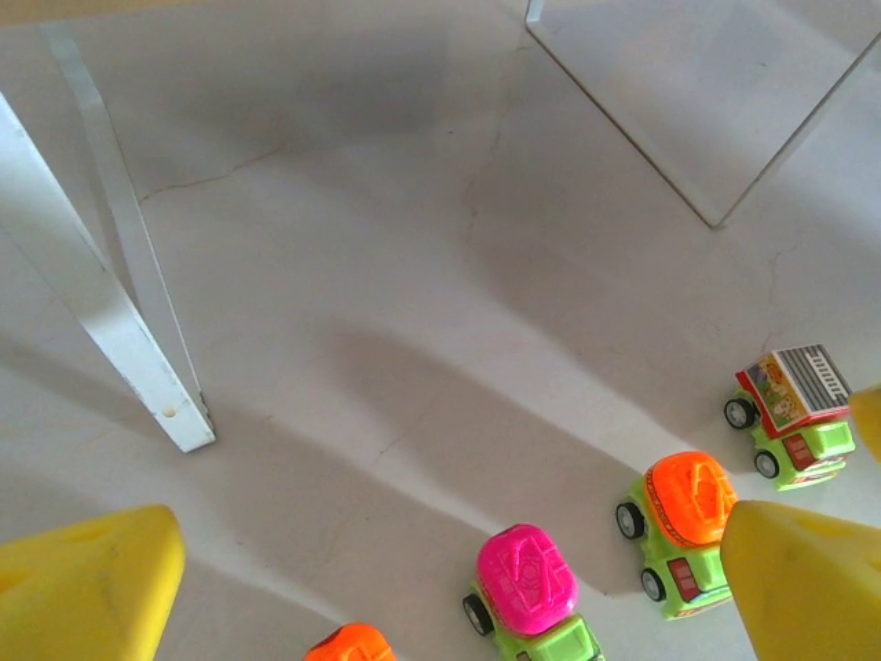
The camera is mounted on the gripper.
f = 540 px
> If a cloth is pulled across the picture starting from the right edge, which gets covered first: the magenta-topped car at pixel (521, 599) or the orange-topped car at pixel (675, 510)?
the orange-topped car
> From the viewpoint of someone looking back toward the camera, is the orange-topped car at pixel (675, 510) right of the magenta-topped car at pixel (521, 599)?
no
